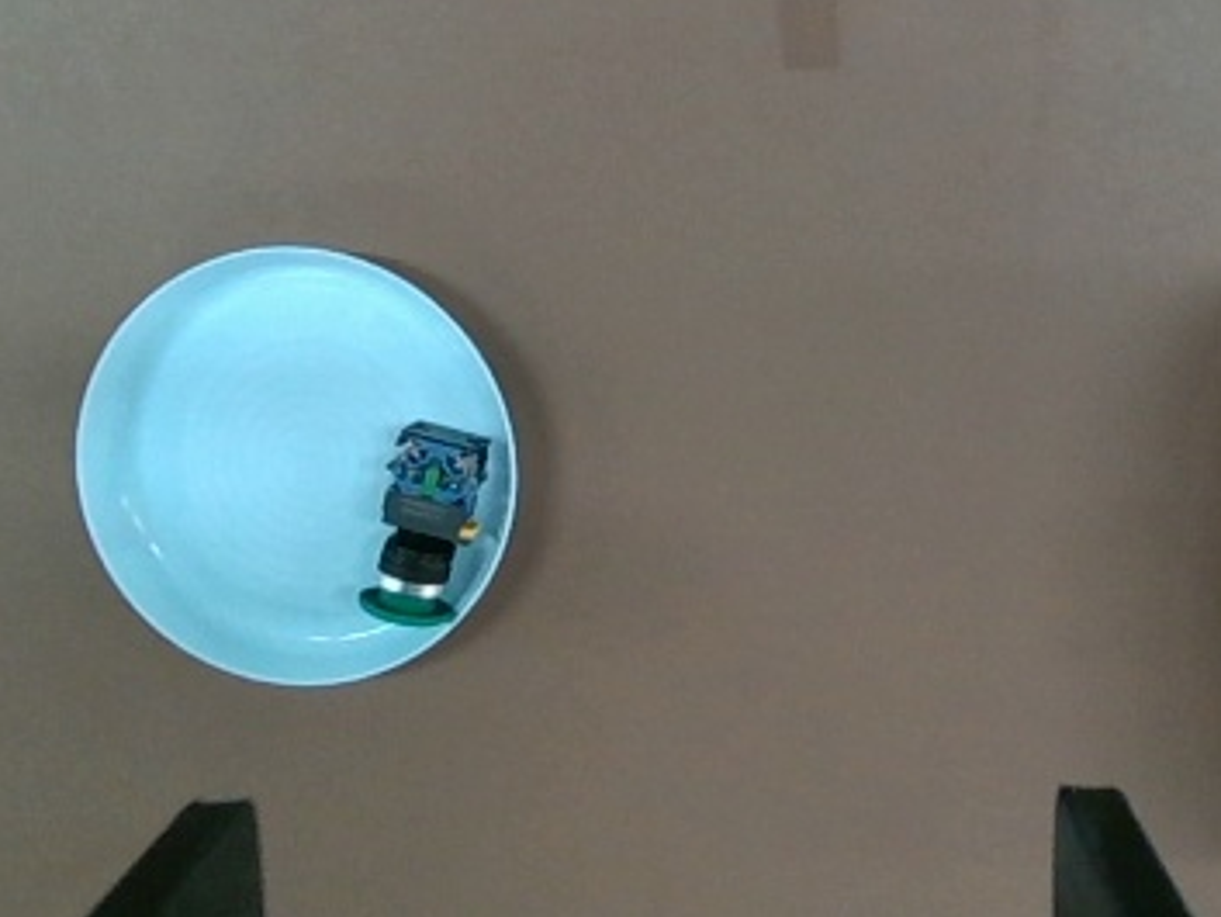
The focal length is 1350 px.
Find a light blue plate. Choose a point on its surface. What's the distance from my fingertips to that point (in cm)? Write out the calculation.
Where the fingertips would meet: pixel (666, 815), depth ≈ 16.4 cm
Light blue plate: pixel (250, 396), depth ≈ 56.5 cm
Forward = object depth − fingertip depth = 56.5 − 16.4 = 40.1 cm
Right of the fingertips ≈ -20.1 cm
Down from the fingertips ≈ -2.5 cm
Straight-line distance = √(forward² + right² + down²) = √(40.1² + (-20.1)² + (-2.5)²) = 44.9 cm
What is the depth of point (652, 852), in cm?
58.3
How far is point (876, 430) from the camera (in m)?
0.559
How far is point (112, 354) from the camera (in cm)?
55.1
